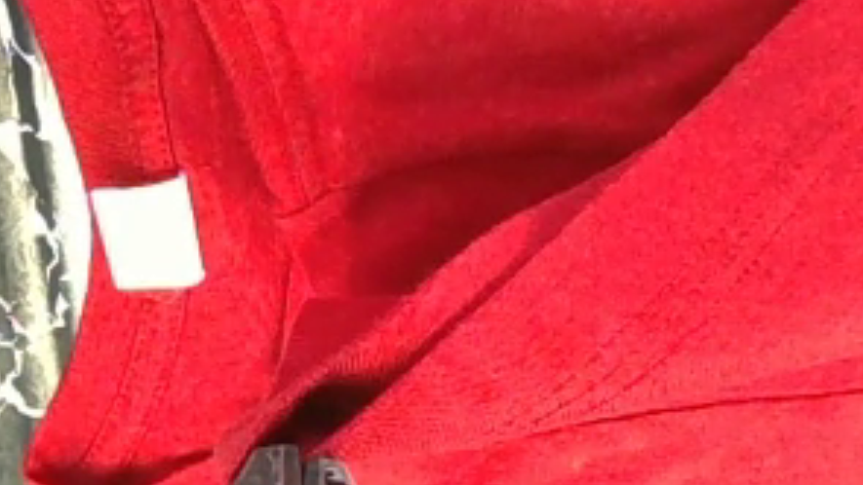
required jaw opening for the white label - 0.8 inches
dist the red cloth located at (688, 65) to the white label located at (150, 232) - 4.8 inches
